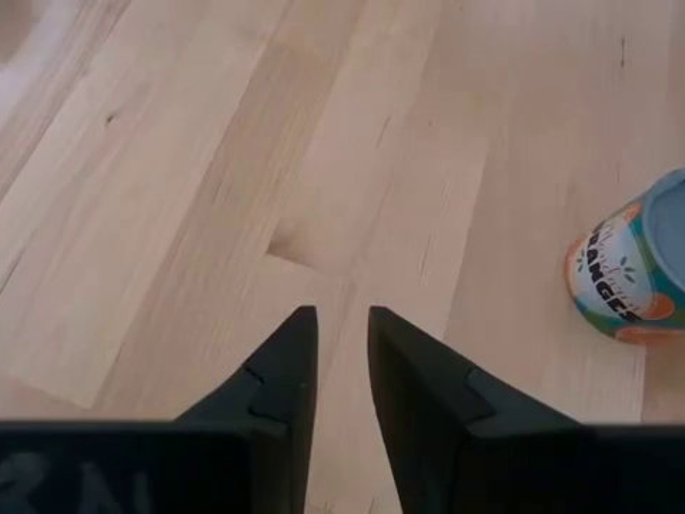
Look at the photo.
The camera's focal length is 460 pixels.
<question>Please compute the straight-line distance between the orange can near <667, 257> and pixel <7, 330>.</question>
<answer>Roughly 11.3 inches in a straight line.</answer>
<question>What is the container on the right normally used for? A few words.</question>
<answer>Holding food or drink</answer>
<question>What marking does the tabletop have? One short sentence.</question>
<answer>It has wood grain with a few small dark knots and streaks.</answer>
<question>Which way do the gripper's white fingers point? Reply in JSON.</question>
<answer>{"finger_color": "black", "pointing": "up, away from the bottom edge", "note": "the fingers are black, not white"}</answer>
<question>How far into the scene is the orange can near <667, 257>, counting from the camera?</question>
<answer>That's 7.7 inches.</answer>
